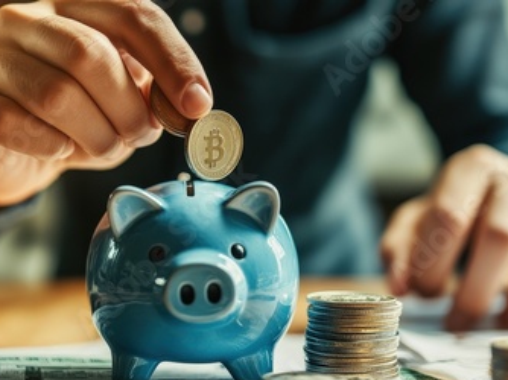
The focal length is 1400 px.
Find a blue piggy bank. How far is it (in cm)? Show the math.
Location: (192, 278)
Edges: (88, 294), (297, 260)
Size in pixels = sqrt((297 - 88)^2 + (294 - 260)^2) = 212 px
Real size: about 8.8 cm
Distance = focal length * real size / size in pixels = 1400 * 8.8 / 212 = 58.1 cm
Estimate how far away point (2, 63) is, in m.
0.63
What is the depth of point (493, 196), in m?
0.82
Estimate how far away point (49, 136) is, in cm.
63.4
